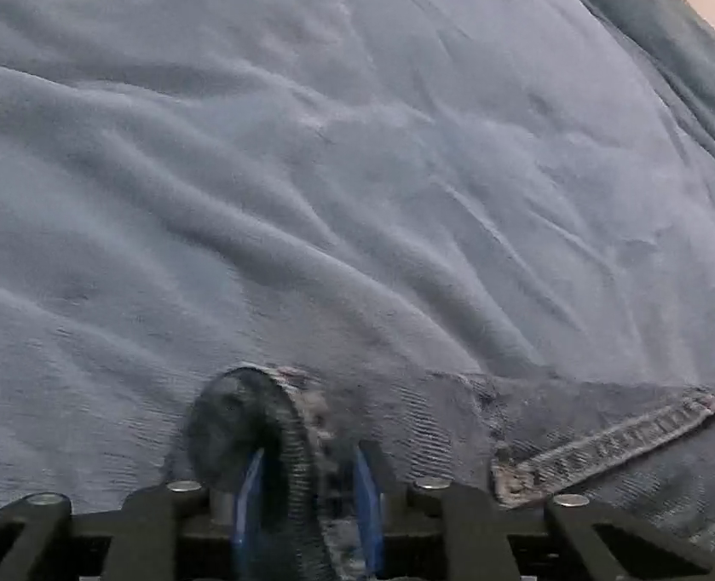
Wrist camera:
Tell me the distance from the viewpoint to the wide blue blanket at [163, 75].

The distance from the camera to the wide blue blanket at [163, 75] is 24.5 cm.

camera-to-spot at [442, 148] minus camera-to-spot at [74, 240]?

The front-to-back separation from the spot at [74, 240] back to the spot at [442, 148] is 11.6 cm.

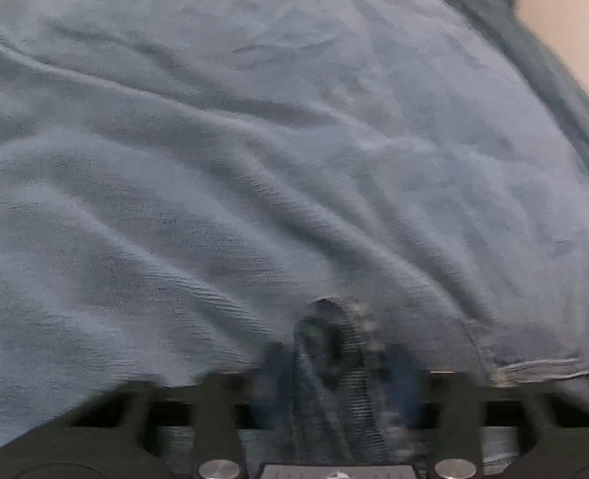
Tell me the distance from the viewpoint to the light blue blanket at [232, 127].

The distance from the camera to the light blue blanket at [232, 127] is 21.0 cm.

camera-to-spot at [114, 107] minus camera-to-spot at [222, 282]?

The front-to-back separation from the spot at [222, 282] back to the spot at [114, 107] is 2.9 cm.

